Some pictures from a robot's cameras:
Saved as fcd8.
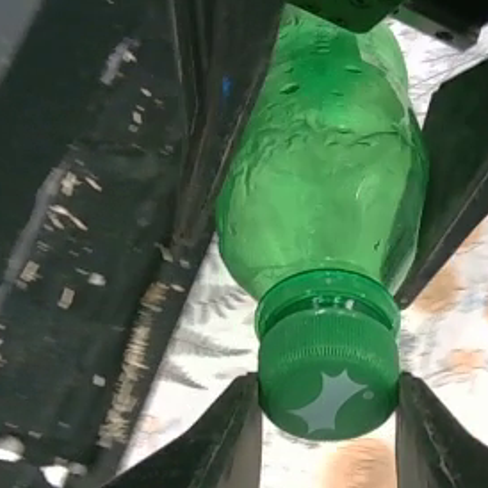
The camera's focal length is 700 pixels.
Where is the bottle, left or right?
Right
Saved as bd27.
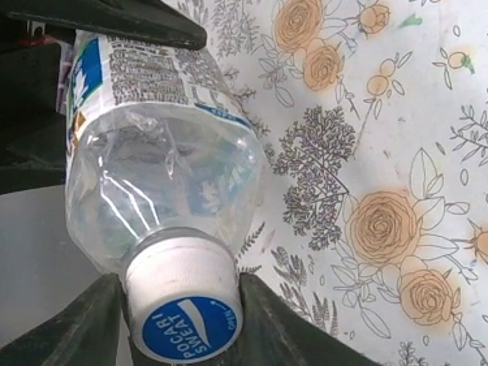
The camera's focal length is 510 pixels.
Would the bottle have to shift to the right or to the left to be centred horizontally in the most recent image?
Right
